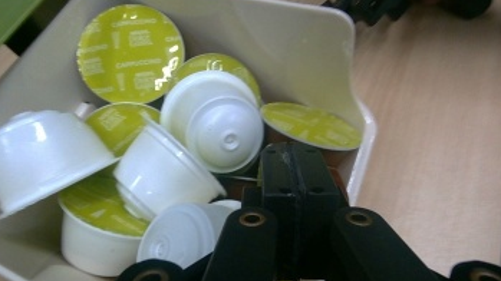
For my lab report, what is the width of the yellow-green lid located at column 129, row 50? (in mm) approx. 53 mm
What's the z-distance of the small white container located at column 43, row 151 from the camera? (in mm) approx. 119 mm
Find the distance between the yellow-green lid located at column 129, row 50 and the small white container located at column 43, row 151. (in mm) approx. 66 mm
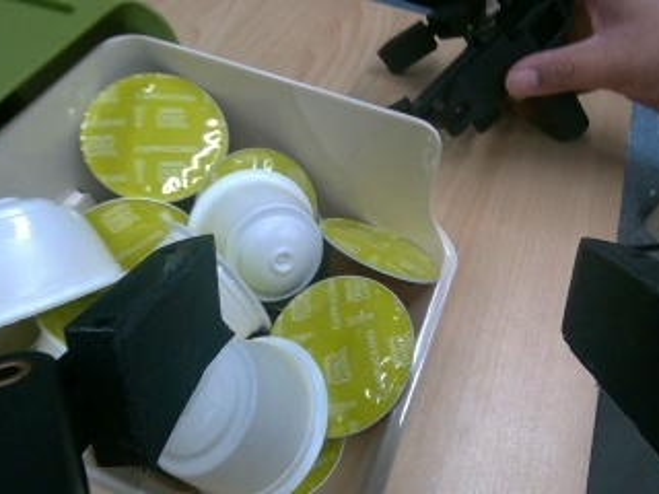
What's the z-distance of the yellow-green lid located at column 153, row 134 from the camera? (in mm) approx. 171 mm
